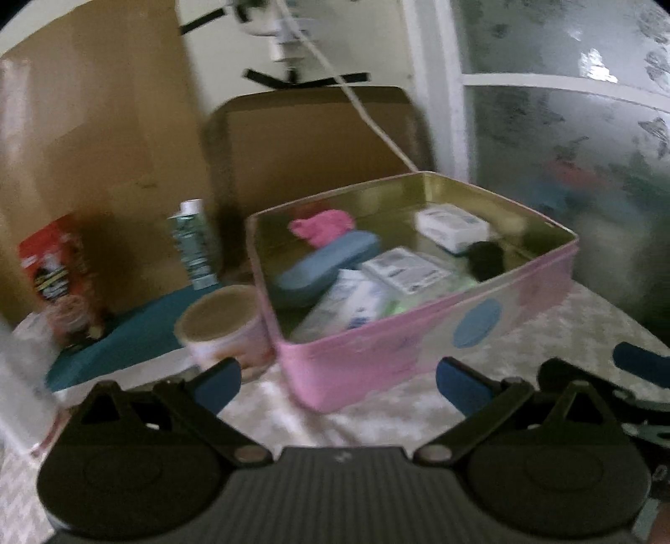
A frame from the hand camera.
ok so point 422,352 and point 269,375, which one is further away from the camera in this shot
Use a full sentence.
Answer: Of point 422,352 and point 269,375, the one with the larger depth is point 269,375.
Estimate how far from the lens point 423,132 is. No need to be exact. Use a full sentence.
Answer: The distance between the lens and point 423,132 is 50 centimeters.
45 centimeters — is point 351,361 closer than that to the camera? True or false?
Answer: true
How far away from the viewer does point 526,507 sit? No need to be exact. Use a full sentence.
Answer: Looking through the camera, point 526,507 is about 4 centimeters away.
